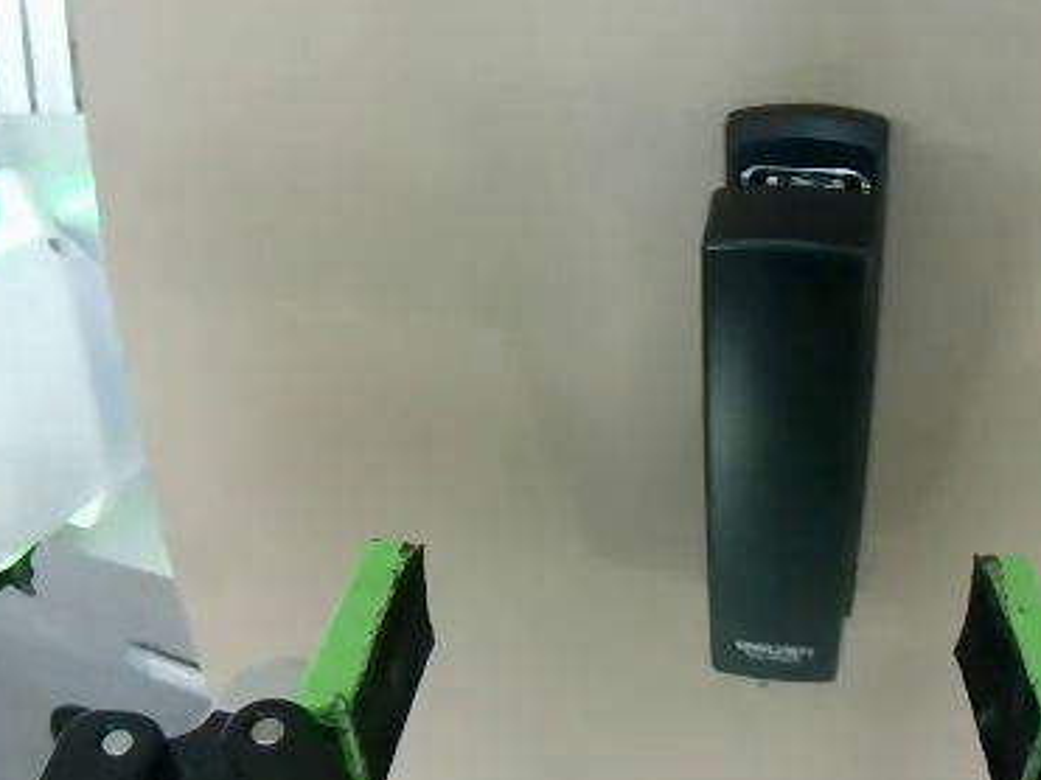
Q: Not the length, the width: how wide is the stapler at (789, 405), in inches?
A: My estimate is 1.1 inches.
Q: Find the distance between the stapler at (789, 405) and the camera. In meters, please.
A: The depth is 0.166 meters.
